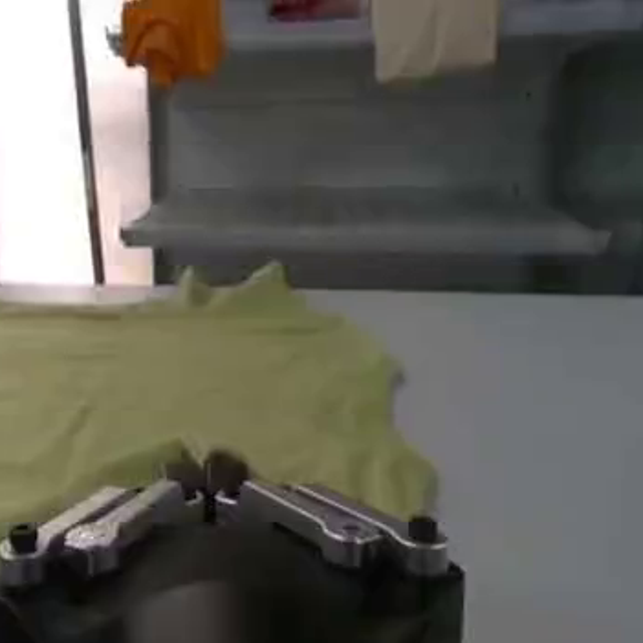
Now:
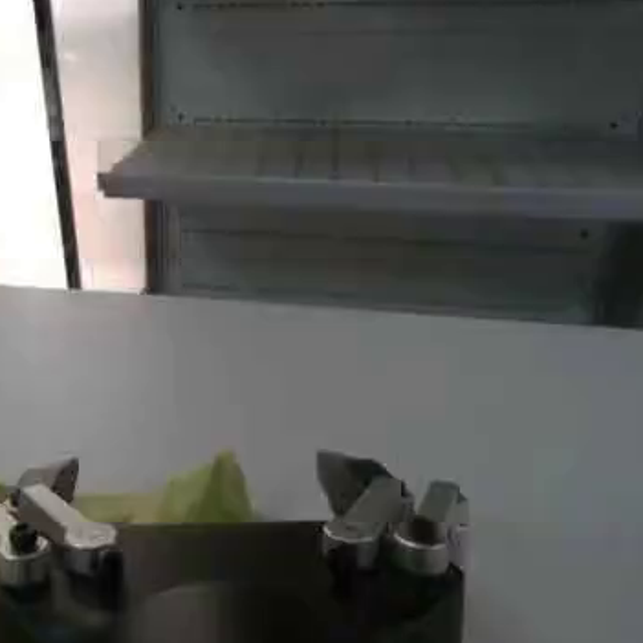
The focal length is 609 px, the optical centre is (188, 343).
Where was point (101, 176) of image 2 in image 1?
[122, 230]
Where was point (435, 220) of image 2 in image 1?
[386, 262]
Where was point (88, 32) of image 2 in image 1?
[107, 123]
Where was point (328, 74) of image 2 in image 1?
[295, 152]
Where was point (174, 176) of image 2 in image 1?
[177, 228]
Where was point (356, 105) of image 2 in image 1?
[318, 175]
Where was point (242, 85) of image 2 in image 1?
[229, 162]
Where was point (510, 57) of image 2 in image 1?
[432, 137]
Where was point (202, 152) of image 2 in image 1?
[198, 212]
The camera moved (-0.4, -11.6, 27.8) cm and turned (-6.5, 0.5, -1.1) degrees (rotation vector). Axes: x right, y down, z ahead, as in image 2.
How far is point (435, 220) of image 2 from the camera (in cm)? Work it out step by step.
Same point in image 1: (386, 262)
Lens distortion: small
Without the rotation = (386, 262) rotated by (6.5, -0.5, 1.1) degrees = (387, 195)
Shift in x = 387 - 435 = -48 px
Pixels from centre = 387 - 188 = 199 px
Depth = (focal length * move right - pixels from centre * move ahead) / shift = (609 * (-0.4) - 199 * 27.8) / (-48) = (-243.6 - 5532.2) / (-48) = -5775.8 / (-48) = 120.3 cm
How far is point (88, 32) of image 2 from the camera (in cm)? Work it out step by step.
Same point in image 1: (107, 123)
Lens distortion: small
Without the rotation = (107, 123) rotated by (6.5, -0.5, 1.1) degrees = (103, 39)
Shift in x = 103 - 88 = 15 px
Pixels from centre = 103 - 188 = -85 px
Depth = (focal length * move right - pixels from centre * move ahead) / shift = (609 * (-0.4) - (-85) * 27.8) / 15 = (-243.6 - (-2363)) / 15 = 2119.4 / 15 = 141.3 cm
